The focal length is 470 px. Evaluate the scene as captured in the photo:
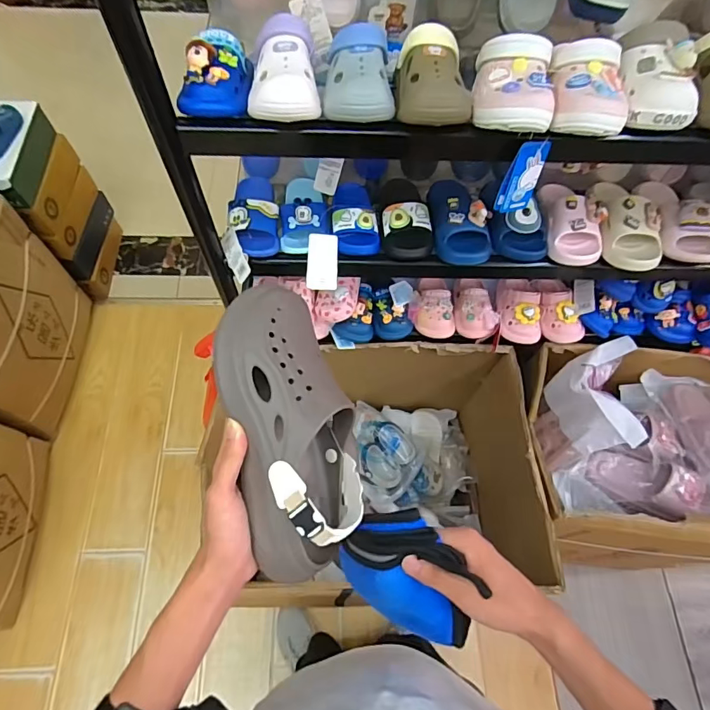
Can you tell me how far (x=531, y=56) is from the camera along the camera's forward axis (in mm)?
527

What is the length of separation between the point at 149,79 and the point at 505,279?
812 millimetres

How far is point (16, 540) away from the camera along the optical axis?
1331 millimetres

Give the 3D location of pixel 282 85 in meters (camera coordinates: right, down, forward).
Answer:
(-0.080, -0.296, 0.512)

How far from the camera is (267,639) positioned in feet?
4.42

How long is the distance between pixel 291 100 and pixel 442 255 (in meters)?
0.36

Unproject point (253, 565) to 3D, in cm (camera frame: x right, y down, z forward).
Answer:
(-8.9, 18.4, 40.8)

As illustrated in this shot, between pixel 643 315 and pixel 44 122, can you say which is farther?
pixel 44 122

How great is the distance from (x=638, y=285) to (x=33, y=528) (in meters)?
1.74

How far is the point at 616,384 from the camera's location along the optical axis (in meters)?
1.17

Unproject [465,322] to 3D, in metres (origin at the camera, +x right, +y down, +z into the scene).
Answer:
(0.236, -0.070, 0.997)

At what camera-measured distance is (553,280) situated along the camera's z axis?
3.425ft

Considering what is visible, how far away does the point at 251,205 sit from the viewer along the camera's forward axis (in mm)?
780

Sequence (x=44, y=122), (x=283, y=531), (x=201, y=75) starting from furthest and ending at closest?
1. (x=44, y=122)
2. (x=201, y=75)
3. (x=283, y=531)

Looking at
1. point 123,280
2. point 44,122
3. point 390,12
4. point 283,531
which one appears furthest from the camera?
point 123,280

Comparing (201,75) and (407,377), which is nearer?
(201,75)

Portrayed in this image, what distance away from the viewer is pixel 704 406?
1.06 metres

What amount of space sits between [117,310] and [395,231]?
4.688ft

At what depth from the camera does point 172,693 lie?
1.205 ft

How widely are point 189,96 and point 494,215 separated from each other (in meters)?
0.50

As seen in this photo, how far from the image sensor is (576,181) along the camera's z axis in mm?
888

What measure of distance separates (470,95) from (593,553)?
1103 millimetres

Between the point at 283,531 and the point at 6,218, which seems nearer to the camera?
the point at 283,531
